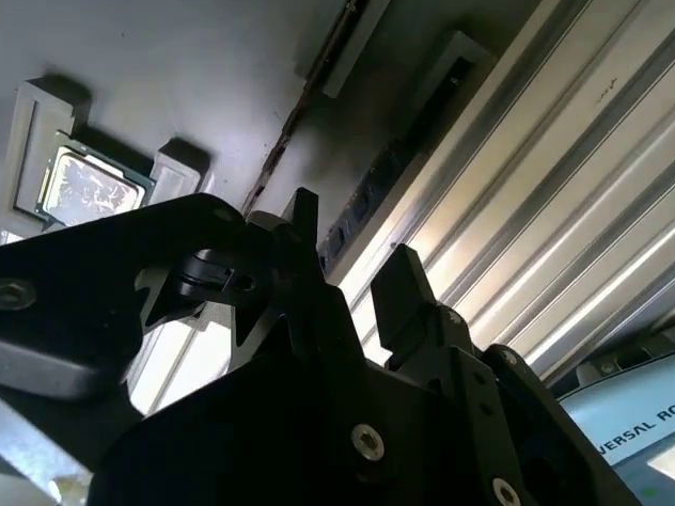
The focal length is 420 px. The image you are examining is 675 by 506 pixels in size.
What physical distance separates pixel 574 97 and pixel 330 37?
9.7cm

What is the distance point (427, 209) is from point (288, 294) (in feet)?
0.340

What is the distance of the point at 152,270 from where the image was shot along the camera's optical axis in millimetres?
84

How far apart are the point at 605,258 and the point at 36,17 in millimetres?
243

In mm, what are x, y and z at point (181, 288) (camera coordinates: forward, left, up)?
(95, 35, -8)

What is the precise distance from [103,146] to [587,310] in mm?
228

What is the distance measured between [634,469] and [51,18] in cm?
33.0

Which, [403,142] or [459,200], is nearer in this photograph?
[403,142]

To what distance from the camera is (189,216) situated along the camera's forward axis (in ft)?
0.328

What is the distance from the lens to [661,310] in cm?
20.7

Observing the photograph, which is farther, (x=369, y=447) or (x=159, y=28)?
(x=159, y=28)

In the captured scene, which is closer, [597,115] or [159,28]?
[159,28]

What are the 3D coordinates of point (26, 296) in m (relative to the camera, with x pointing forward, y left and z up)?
(0.066, 0.049, -0.007)

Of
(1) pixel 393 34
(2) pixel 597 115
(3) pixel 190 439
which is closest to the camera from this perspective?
(3) pixel 190 439

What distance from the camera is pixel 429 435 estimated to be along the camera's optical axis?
76mm

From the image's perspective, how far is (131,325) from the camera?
7.1 centimetres

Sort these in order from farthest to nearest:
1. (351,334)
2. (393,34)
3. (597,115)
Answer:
(597,115)
(393,34)
(351,334)

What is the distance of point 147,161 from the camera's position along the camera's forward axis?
0.535 feet

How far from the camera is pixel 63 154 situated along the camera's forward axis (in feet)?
0.499

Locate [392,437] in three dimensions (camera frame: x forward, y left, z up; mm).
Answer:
(66, -9, -29)

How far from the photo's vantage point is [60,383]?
0.062 metres

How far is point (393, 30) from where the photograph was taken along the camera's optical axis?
13.9cm

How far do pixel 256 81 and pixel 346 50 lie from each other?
3.9cm
